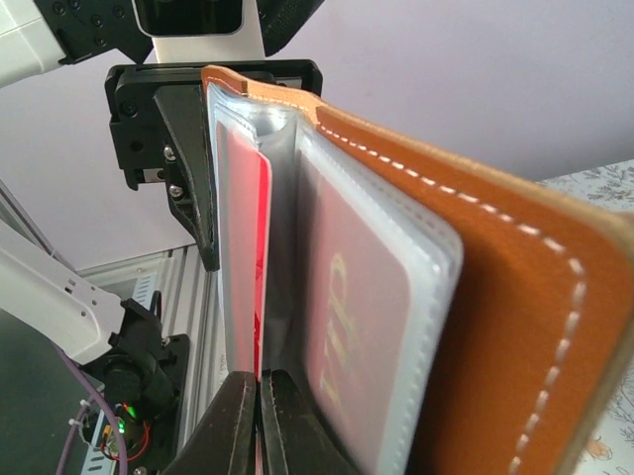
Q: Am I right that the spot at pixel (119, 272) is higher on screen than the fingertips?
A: yep
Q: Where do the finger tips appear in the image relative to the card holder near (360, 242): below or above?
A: below
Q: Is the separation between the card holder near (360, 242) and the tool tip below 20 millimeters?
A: nope
